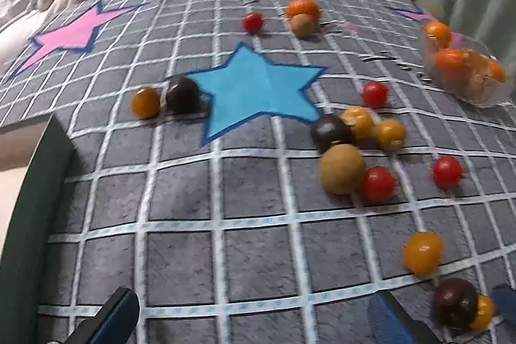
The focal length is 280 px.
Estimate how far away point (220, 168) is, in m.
0.16
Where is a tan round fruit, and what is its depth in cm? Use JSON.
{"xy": [342, 162], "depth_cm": 13.5}
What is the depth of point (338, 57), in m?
0.22
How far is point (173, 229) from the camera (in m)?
0.14
